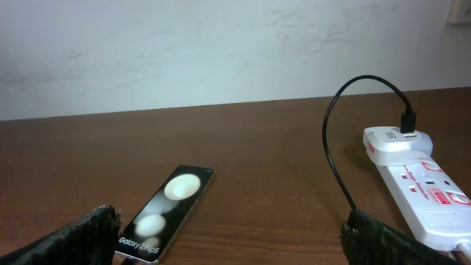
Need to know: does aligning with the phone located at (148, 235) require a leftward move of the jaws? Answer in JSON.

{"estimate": true}

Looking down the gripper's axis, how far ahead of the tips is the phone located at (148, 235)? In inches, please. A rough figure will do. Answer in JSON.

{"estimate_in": 6}

